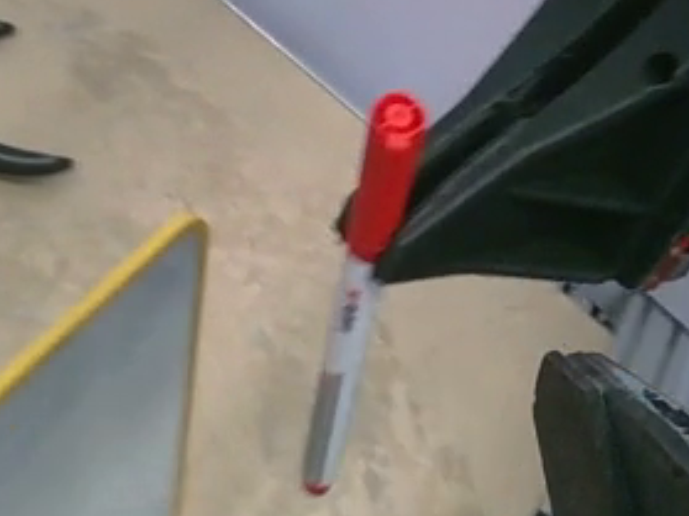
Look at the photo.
how far is the surface at (58, 225) from the surface at (485, 302) in real life
Give it in mm. Roughly is fine. 320
Guess how far the surface at (529, 1) is from the lens. Give it in mm. Roughly is fine. 781
Order the surface at (40, 304) and the surface at (586, 248) by distance to the camera: which is closest? surface at (586, 248)
What's the z-distance of the surface at (475, 119) from the camera (mm)? Roughly is fine. 256
Who's farther from the camera here, the surface at (151, 514) or the surface at (58, 225)? surface at (58, 225)
Estimate how far the surface at (586, 248) lies from the surface at (529, 1) in the physical scene. Give it in mm. Roughly is fine. 535
